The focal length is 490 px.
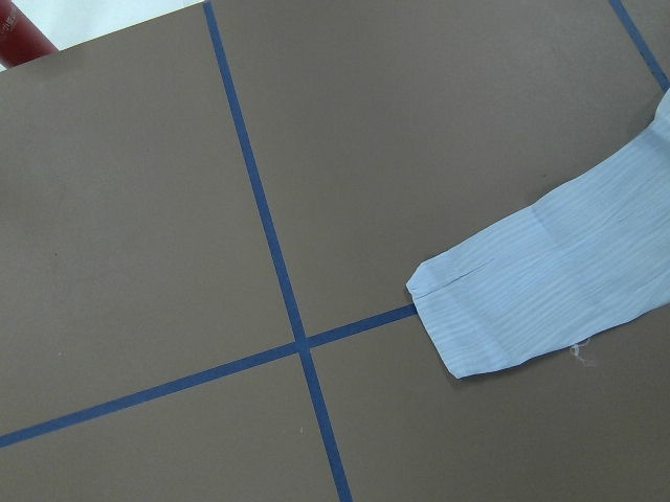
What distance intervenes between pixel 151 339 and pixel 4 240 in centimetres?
19.5

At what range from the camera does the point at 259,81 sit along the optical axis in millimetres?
512

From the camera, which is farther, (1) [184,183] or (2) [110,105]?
(2) [110,105]

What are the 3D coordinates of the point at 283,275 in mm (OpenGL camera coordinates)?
(-48, -20, -451)

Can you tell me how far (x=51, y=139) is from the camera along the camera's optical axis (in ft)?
1.70

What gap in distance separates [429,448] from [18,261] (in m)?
0.43

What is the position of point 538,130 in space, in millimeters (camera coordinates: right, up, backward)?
(193, 118, -464)

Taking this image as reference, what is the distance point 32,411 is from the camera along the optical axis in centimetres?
44.0

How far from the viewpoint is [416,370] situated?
0.41 metres

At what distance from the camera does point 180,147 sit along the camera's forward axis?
499 mm

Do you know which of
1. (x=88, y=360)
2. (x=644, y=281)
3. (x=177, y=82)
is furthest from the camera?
(x=177, y=82)

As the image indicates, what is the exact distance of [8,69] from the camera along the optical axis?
55.2 centimetres

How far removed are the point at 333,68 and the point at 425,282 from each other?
0.803ft

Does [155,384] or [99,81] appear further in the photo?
[99,81]

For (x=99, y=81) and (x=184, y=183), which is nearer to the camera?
(x=184, y=183)

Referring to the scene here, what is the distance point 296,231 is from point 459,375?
194 mm

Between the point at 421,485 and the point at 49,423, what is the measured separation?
330 mm

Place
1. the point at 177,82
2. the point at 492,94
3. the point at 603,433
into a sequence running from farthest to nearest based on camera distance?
the point at 177,82
the point at 492,94
the point at 603,433

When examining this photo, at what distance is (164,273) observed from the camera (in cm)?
46.3

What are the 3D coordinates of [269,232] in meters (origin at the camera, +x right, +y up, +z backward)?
(-0.063, 0.020, -0.464)

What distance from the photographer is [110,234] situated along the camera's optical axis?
480 millimetres

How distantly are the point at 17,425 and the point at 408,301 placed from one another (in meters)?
0.37

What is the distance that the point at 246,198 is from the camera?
0.48 m
